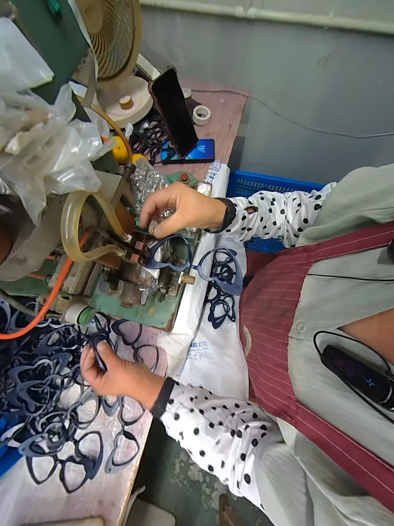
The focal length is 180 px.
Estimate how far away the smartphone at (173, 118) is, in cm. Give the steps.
Edges: (160, 74), (186, 155)
True size parallel to the image plane ≈ 21.8 cm
Apparent size = √((186 - 160)² + (155 - 74)²) = 85 px
Distance = focal length × true size / apparent size = 180 × 21.8 / 85 = 46.2 cm
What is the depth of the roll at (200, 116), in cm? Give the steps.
Edges: (201, 104), (201, 126)
True size parallel to the image plane ≈ 6.6 cm
Apparent size = 126 - 104 = 22 px
Distance = focal length × true size / apparent size = 180 × 6.6 / 22 = 54.0 cm
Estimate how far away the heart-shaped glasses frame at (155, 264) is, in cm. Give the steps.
Edges: (150, 248), (243, 277)
True size parallel to the image plane ≈ 14.3 cm
Apparent size = √((243 - 150)² + (277 - 248)²) = 97 px
Distance = focal length × true size / apparent size = 180 × 14.3 / 97 = 26.5 cm
